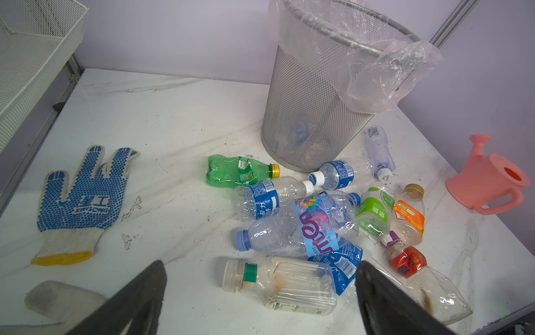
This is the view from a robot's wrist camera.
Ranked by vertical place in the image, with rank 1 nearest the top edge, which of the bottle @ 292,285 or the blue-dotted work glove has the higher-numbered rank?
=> The bottle.
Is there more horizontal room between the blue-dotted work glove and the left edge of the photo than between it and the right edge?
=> No.
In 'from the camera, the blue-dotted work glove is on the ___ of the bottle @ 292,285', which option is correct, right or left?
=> Left.
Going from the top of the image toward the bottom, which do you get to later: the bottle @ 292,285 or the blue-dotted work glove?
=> The bottle.
